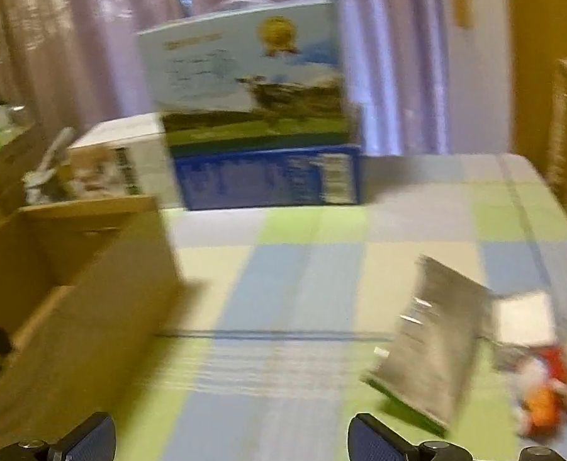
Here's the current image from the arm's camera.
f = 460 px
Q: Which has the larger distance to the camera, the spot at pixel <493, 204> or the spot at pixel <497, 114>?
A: the spot at pixel <497, 114>
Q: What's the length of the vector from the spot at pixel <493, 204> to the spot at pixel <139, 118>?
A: roughly 59.3 centimetres
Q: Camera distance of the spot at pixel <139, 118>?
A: roughly 79.1 centimetres
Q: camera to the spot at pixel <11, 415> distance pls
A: roughly 26.9 centimetres
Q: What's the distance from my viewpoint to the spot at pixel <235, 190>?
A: roughly 70.3 centimetres
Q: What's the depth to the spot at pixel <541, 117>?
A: roughly 72.8 centimetres
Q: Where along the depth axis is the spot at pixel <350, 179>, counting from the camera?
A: roughly 65.8 centimetres
